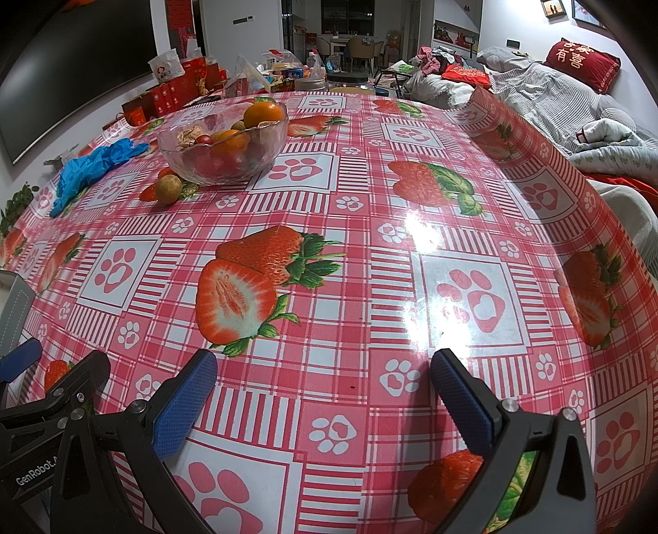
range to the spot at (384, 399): 0.102 m
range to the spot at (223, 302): 0.132 m
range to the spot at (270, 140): 0.180 m
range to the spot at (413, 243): 0.156 m
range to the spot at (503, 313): 0.124 m
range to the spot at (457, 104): 1.045 m
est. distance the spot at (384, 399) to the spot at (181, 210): 0.201 m
